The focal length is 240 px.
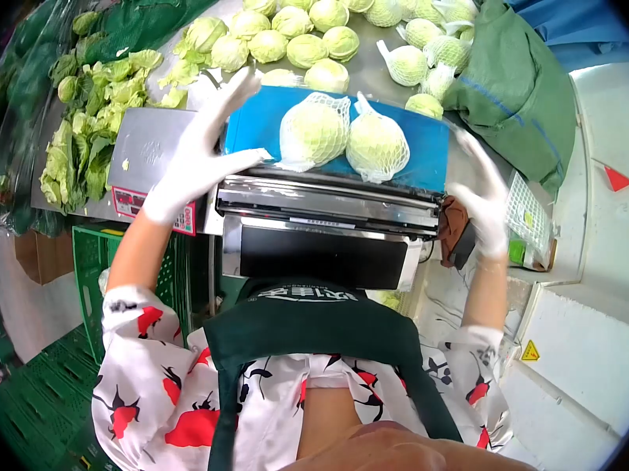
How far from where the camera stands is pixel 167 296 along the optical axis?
2.328 ft

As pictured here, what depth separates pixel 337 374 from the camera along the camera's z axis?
199 millimetres

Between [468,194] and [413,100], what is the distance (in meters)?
0.436

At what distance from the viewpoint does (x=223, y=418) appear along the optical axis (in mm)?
149

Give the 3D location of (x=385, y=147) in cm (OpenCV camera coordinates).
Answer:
(11.4, -14.1, 36.1)

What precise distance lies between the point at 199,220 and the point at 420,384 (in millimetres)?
615

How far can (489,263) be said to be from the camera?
0.962 ft

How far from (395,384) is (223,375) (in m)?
0.167

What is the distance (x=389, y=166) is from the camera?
0.382m

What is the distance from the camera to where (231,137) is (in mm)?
434

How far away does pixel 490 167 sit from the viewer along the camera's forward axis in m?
0.242

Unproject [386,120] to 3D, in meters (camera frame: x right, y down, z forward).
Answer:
(0.122, -0.195, 0.367)

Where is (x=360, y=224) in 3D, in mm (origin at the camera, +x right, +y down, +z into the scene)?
(104, -25, 539)

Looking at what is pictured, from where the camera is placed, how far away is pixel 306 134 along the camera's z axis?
344mm

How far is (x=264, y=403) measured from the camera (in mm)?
164

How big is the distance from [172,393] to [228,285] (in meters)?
1.285
